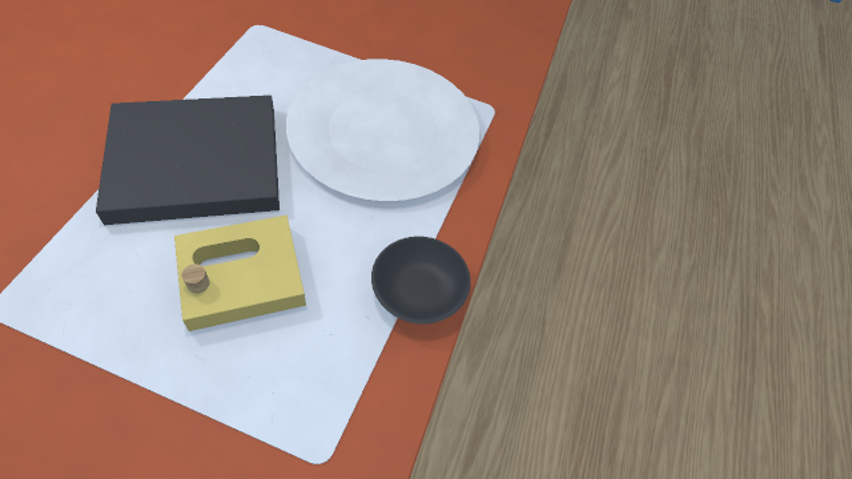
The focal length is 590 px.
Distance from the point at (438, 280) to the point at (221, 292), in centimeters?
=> 22.7cm
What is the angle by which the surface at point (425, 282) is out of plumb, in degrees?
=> 90°
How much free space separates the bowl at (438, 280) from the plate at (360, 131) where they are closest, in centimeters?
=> 6.1cm
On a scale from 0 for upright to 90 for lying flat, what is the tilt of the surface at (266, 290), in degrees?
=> 90°
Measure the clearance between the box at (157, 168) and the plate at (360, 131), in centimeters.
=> 1.4cm
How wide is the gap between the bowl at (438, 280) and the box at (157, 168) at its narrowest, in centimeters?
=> 13.6cm
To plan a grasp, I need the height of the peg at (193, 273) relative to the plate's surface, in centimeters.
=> 2.0cm
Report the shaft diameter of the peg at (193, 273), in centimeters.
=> 2.2cm
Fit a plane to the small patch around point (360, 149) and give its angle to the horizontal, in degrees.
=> 0°
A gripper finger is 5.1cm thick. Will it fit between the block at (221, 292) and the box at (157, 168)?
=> no
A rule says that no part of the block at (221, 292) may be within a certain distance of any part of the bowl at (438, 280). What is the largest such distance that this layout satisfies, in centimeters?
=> 6.9cm
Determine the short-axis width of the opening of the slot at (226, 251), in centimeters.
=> 2.5cm
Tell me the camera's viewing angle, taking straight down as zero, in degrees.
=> 34°
